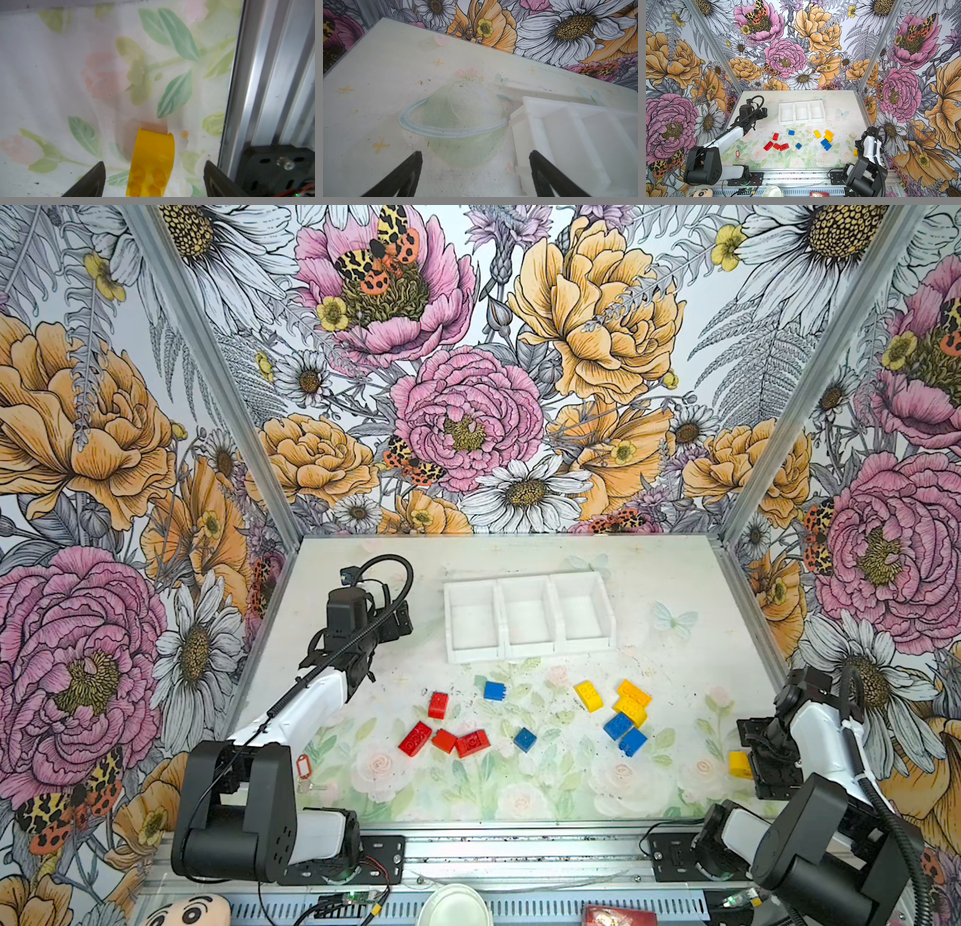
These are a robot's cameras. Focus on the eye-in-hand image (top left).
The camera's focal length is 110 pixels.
| claw alignment to the yellow brick at x=154, y=149 | 0.001 metres left, then 0.010 metres up |
| fingertip plane to the yellow brick at x=154, y=149 | 0.006 metres |
